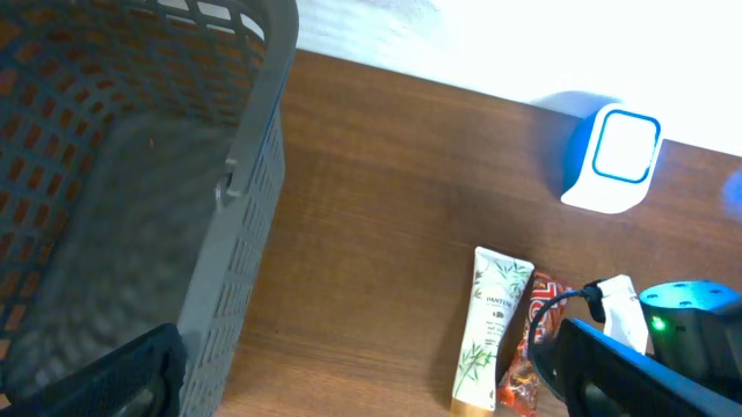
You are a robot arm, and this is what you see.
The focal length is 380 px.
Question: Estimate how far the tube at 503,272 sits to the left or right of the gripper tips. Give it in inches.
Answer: 6.7 inches to the right.

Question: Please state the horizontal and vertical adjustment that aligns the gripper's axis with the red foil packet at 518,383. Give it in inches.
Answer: 6.9 inches to the right / 12.4 inches down.

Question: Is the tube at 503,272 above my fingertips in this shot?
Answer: Yes.

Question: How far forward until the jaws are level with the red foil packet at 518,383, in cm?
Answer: 24.2 centimetres.

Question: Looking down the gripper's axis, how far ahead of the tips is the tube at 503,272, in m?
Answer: 0.332 metres.

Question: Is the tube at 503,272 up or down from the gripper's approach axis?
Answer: Down.

